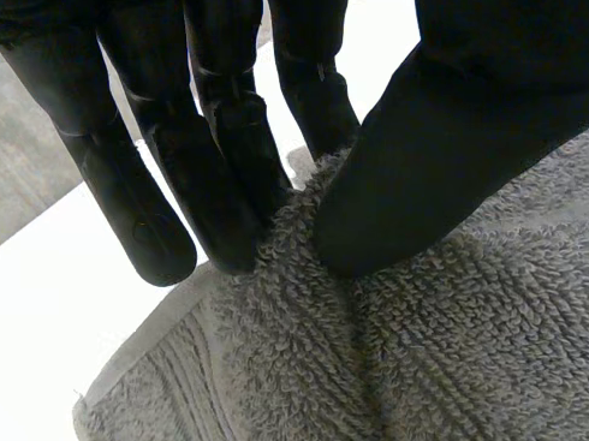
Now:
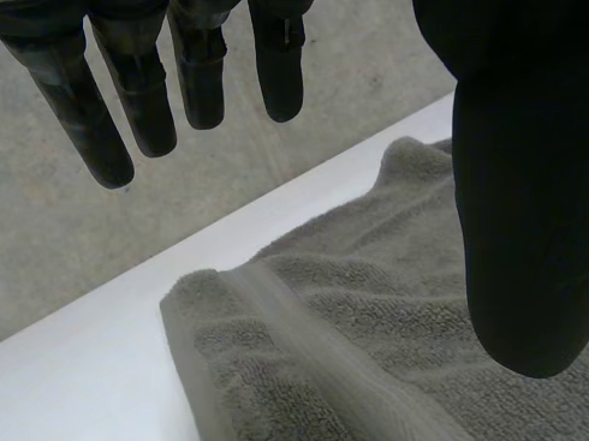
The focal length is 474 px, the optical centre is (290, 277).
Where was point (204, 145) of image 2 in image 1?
out of view
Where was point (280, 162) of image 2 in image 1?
[36, 186]
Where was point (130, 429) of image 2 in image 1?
out of view
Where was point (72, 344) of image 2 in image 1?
out of view
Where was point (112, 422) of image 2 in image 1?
out of view
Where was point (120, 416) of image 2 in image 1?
out of view
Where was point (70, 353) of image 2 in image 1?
out of view
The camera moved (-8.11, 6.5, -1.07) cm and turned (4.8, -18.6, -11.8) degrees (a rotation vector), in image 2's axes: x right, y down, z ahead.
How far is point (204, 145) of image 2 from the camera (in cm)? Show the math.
Same point in image 1: out of view, so can't triangulate
Estimated depth: about 68.0 cm
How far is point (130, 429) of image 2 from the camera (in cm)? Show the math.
Same point in image 1: out of view, so can't triangulate
Estimated depth: about 34.8 cm
